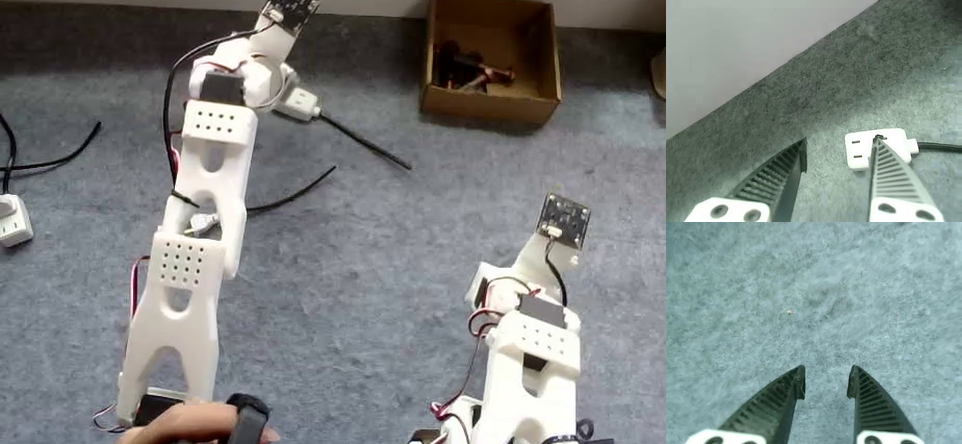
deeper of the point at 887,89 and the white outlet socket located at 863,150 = The point at 887,89
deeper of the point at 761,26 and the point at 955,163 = The point at 761,26
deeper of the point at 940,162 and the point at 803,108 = The point at 803,108
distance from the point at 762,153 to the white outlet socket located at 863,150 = 12 cm
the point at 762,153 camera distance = 23 cm
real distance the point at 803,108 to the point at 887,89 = 9 cm
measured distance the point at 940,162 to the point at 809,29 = 19 cm
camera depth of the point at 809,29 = 24 cm
